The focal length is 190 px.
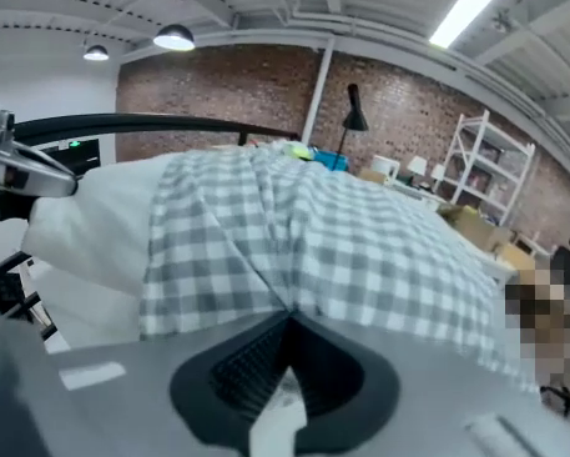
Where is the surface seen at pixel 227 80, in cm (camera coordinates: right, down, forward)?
(-104.1, -263.0, 275.7)

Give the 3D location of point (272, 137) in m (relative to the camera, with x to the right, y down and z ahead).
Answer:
(-0.214, -1.516, 2.960)

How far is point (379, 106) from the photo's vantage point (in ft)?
7.386

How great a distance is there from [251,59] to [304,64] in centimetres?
95.8

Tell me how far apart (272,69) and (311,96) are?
0.825 m

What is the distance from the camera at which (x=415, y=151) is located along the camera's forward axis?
2.315 metres

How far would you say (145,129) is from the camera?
0.667 metres

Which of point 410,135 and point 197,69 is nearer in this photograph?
point 410,135

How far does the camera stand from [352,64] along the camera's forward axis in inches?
83.22

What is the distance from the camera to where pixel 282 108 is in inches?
106.40

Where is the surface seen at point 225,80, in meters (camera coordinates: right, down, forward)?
(-1.094, -2.649, 2.770)

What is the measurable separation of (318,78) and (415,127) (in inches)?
62.72

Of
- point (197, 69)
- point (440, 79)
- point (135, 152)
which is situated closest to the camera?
point (440, 79)

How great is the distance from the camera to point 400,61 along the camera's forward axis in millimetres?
1849

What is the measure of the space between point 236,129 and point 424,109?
2.671 metres

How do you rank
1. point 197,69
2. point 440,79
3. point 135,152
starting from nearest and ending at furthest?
1. point 440,79
2. point 197,69
3. point 135,152

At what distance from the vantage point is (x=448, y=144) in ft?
6.862

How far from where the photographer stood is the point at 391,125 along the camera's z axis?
2302mm

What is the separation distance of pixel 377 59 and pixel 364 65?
0.708ft

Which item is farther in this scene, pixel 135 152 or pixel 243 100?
pixel 135 152

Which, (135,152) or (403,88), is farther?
(135,152)

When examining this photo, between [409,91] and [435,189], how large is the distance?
1.477 m

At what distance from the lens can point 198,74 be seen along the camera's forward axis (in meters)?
2.845
